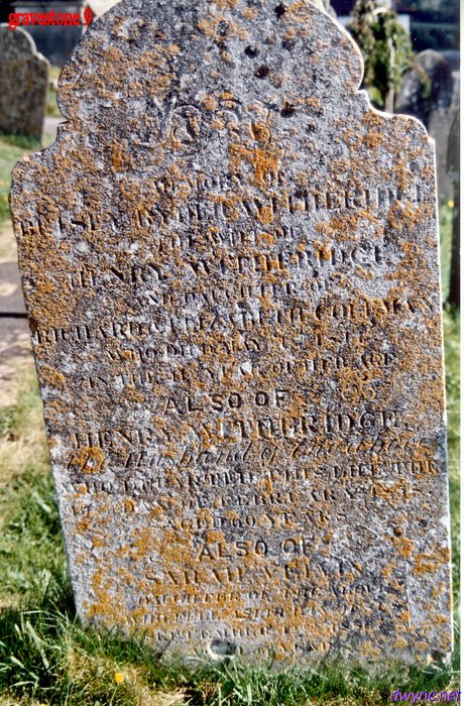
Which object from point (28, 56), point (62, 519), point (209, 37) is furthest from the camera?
point (28, 56)

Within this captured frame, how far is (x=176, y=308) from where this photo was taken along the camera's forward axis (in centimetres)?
246

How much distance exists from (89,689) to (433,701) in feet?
3.95

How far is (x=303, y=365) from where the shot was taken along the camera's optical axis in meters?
2.52

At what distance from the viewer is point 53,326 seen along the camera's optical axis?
2.47 metres

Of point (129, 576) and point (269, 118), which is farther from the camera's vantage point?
point (129, 576)

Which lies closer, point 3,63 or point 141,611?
point 141,611

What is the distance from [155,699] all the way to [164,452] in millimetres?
863

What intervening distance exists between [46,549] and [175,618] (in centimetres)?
96

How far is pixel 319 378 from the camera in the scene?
99.6 inches

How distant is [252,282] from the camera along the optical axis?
95.7 inches

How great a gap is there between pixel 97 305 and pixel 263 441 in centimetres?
75

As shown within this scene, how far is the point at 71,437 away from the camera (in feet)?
8.50

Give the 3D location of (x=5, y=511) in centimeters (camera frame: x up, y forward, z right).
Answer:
(-80, 370, -114)

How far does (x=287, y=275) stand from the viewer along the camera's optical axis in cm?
242

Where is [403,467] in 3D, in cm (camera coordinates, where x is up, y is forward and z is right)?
(-41, 261, 61)

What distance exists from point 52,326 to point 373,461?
1207 mm

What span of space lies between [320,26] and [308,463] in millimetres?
1434

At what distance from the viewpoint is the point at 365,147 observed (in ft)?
7.58

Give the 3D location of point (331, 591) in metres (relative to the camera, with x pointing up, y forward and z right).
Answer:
(-0.88, 2.72, 0.37)

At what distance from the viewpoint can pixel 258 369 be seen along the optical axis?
2521 millimetres

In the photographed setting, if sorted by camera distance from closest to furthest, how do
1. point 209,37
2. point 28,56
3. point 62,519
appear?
1. point 209,37
2. point 62,519
3. point 28,56
